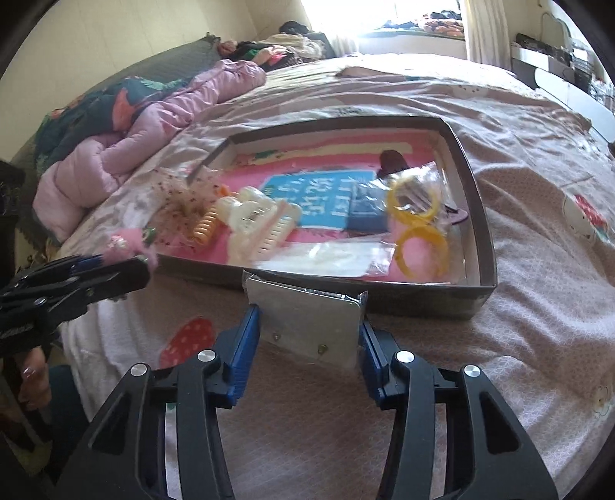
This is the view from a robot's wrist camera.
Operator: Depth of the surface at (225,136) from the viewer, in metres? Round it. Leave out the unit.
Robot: 0.43
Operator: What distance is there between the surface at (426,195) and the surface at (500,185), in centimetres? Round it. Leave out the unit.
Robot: 10
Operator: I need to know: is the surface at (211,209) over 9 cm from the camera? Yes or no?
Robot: yes
